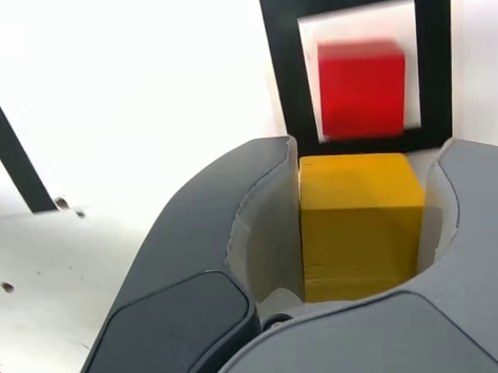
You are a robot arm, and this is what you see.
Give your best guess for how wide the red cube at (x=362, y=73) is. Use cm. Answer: 4.1
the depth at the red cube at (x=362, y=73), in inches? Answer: 7.6
